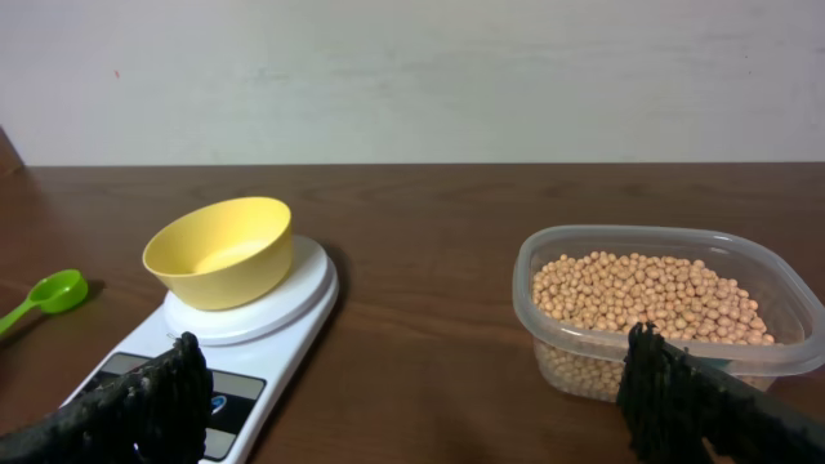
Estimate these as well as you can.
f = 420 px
How far forward until the jaws are level with the pale yellow bowl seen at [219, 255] in cm?
Around 26.4cm.

What's the along-axis gap between the gripper tips and the white scale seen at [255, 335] in cm?
Around 17.4cm.

Does the end effector need a leftward or rightward shift to align with the white scale?
Left.

